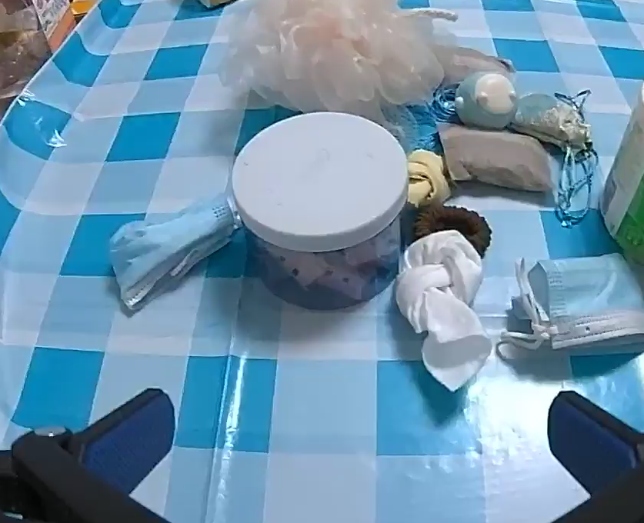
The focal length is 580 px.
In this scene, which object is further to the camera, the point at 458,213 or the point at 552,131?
the point at 552,131

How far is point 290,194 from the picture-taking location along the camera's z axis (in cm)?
30.6

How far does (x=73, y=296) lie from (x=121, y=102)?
0.212m

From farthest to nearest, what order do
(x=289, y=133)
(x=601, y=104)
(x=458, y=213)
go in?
1. (x=601, y=104)
2. (x=458, y=213)
3. (x=289, y=133)

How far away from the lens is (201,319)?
13.63 inches

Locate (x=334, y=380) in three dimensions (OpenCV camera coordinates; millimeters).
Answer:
(6, 66, 316)

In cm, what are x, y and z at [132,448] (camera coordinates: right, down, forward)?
(-4.5, 4.3, 12.4)

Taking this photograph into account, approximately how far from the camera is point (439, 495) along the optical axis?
27.0 cm

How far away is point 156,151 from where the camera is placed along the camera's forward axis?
446mm

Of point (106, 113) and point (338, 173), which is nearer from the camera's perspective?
point (338, 173)

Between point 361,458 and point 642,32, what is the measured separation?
1.741ft

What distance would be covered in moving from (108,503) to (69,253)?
1.155ft

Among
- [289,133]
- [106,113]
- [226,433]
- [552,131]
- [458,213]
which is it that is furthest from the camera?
[106,113]

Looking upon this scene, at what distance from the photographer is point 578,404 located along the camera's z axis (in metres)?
0.125

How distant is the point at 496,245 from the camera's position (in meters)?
0.361

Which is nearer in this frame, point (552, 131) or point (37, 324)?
point (37, 324)

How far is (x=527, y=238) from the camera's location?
36.4 cm

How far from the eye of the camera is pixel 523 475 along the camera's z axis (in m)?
0.271

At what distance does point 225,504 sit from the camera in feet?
0.909

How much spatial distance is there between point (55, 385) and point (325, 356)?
0.558ft

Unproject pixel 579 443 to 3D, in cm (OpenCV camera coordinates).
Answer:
(5.9, 4.2, 11.8)

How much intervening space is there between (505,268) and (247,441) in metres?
0.189

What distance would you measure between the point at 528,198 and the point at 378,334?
151 mm
